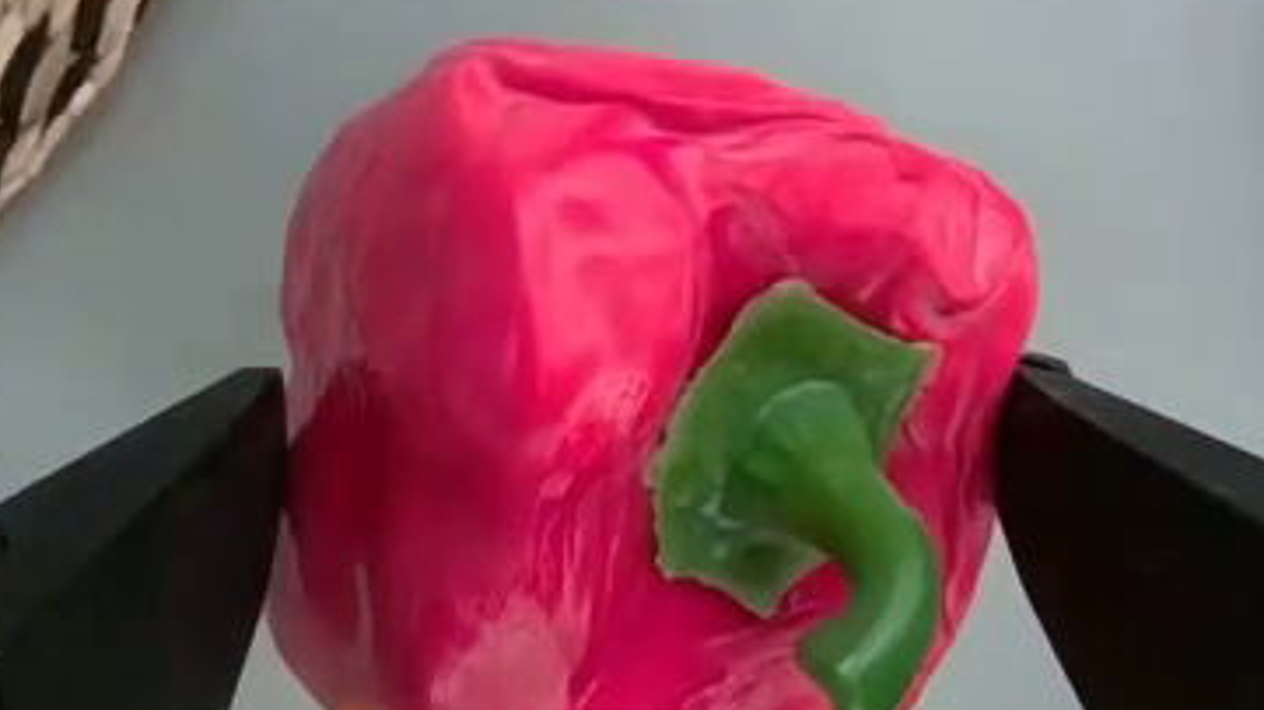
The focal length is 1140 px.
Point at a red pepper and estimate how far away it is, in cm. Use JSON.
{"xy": [635, 452], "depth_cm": 8.5}
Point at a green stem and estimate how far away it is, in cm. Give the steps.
Position in the image: (810, 470)
Opposite edges: (760, 614), (896, 342)
Span in pixels = √((896 - 760)² + (614 - 342)²) = 304 px
Physical span ≈ 2.5 cm
Depth = focal length · physical span / span in pixels = 1140 · 2.5 / 304 = 9.4 cm
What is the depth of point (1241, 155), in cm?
19.7
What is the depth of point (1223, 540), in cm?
7.4
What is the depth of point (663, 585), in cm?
9.0
